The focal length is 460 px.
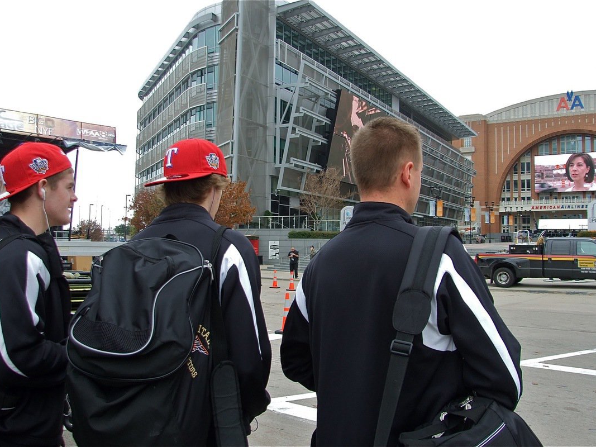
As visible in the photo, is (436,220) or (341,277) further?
(436,220)

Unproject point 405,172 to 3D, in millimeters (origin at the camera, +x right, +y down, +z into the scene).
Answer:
(456, -217, 1931)

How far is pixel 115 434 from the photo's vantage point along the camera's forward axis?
5.50 ft

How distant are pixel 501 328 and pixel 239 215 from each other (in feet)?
110

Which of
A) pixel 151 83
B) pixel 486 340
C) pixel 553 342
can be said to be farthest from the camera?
pixel 151 83

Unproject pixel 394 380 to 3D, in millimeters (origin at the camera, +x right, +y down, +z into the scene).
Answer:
(324, 525, 1524)

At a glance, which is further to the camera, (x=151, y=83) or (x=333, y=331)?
(x=151, y=83)

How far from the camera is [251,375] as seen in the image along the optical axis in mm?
1926

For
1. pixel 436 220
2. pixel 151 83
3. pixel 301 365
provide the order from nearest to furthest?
1. pixel 301 365
2. pixel 151 83
3. pixel 436 220

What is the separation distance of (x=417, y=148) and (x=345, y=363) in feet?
3.09

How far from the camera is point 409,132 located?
1936mm

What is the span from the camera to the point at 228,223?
117 feet

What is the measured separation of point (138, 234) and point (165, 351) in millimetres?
693

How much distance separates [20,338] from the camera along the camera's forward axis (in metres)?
2.07

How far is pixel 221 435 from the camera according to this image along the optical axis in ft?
5.98

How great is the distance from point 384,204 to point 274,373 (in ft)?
18.1

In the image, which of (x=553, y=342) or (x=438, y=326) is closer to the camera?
(x=438, y=326)

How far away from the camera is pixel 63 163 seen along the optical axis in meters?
2.58

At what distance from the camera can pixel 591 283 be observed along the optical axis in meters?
20.3

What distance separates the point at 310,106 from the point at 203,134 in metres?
10.9

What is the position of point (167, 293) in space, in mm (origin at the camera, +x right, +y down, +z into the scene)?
(-501, 269, 1771)

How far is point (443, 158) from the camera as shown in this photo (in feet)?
241

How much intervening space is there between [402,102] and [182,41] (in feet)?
107
